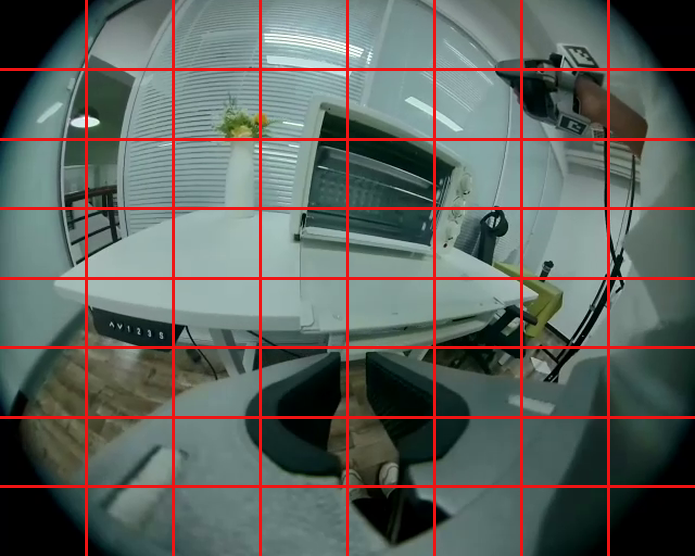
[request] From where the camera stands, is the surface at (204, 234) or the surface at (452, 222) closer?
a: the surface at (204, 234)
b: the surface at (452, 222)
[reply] a
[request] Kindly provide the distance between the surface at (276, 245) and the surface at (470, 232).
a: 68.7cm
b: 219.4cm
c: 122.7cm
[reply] c
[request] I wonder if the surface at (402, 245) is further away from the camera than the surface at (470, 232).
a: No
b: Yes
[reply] a
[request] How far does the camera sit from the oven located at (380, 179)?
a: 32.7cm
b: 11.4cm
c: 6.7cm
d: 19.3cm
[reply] a
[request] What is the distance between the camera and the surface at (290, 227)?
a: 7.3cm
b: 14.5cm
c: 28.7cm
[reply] c
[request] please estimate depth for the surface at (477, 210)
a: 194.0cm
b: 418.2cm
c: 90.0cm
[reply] c
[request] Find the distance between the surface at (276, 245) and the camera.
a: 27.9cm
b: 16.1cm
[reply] a
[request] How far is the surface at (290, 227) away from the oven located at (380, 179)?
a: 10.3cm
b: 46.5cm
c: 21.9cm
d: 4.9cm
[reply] c
